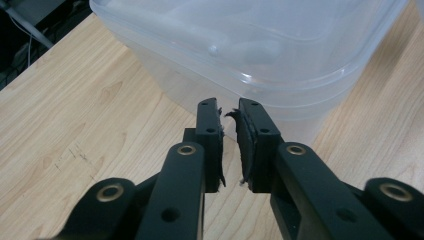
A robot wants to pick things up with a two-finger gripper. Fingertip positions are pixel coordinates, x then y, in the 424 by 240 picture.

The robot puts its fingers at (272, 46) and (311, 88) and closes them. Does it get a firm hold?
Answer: No

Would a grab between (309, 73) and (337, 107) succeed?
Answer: Yes

